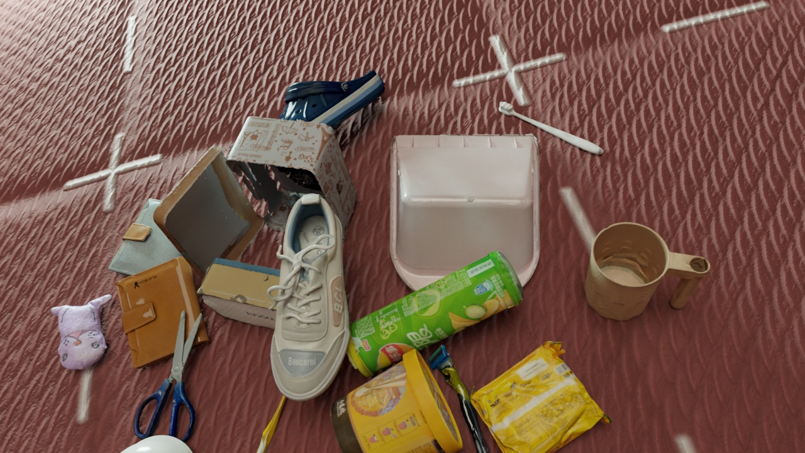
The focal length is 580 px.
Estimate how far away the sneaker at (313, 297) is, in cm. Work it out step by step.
Opposite edges: (304, 194), (312, 399)
Actual span across the line of sight ≈ 23.6 cm
Apparent span = √((312 − 304)² + (399 − 194)²) = 205 px
Distance from the camera = focal length × actual span ÷ apparent span = 580 × 23.6 ÷ 205 = 66.8 cm
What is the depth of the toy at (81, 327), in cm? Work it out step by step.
Opposite edges: (81, 305), (81, 370)
Actual span across the line of sight ≈ 9.0 cm
Apparent span = 370 − 305 = 65 px
Distance from the camera = focal length × actual span ÷ apparent span = 580 × 9.0 ÷ 65 = 80.3 cm
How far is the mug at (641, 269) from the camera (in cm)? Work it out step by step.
Opposite edges: (587, 268), (710, 267)
Actual span across the line of sight ≈ 14.7 cm
Apparent span = √((710 − 587)² + (268 − 267)²) = 123 px
Distance from the camera = focal length × actual span ÷ apparent span = 580 × 14.7 ÷ 123 = 69.3 cm
